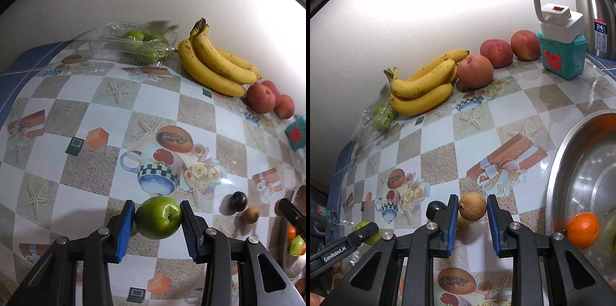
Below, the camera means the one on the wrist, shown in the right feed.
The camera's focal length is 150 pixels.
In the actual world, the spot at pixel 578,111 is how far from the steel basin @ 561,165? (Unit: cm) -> 11.3 cm
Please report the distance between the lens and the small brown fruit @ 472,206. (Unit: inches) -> 4.4 in
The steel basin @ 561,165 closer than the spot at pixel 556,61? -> Yes
